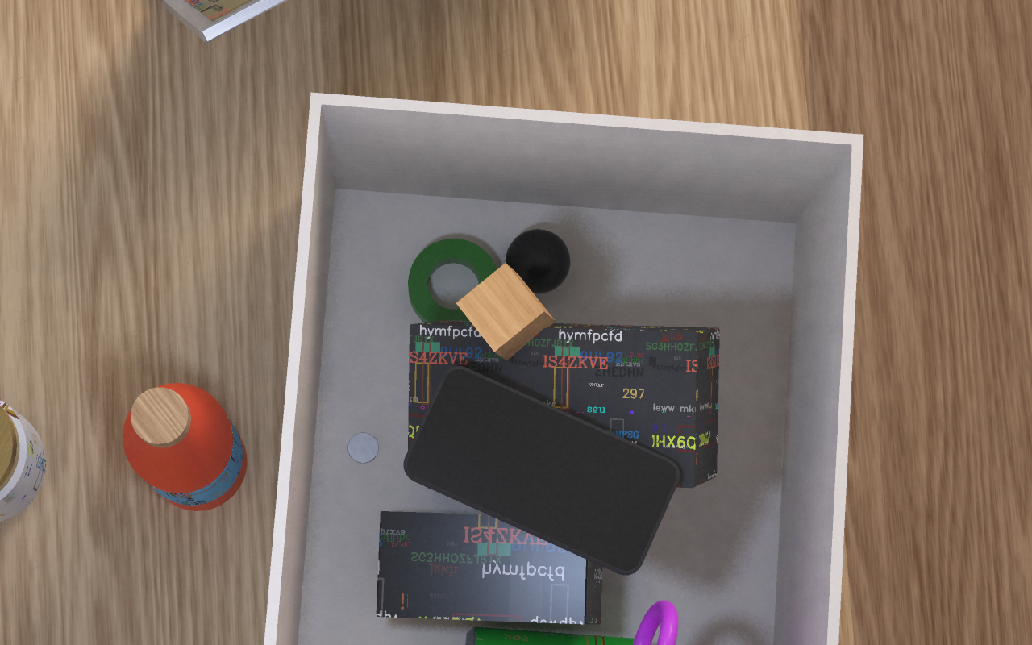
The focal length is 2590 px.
> Determine whether the coin @ (363, 447) is located at a distance greater than 2 m from the camera. Reply YES or NO.
NO
> Estimate the distance between the camera and the box @ (480, 572).
1.49 m
> Under 3 m from the camera, the ball @ (539, 260)? Reply YES or NO.
YES
> Give me the direct distance from the block @ (505, 311) to the ball @ (539, 260).
0.14 m
> the depth at the surface at (768, 633)?
1.57 m
> Determine the distance from the coin @ (363, 447) to the box @ (480, 572).
0.13 m
> What's the camera depth reading for the block @ (505, 311)?
1.43 m
> the surface at (442, 364) further than 3 m from cam
Reply YES or NO.
NO
